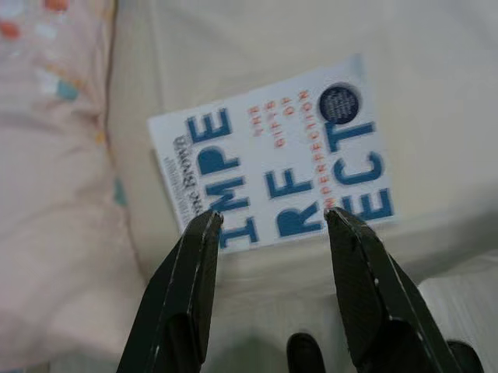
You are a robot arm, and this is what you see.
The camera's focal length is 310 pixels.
Q: Estimate the physical length of the white book from the picture. [inches] Number only.
A: 8.0
Q: Can I get the width of the white book (inches)? Number only.
A: 5.7
Q: Depth of the white book from the viewer (inches)? Number only.
A: 11.6
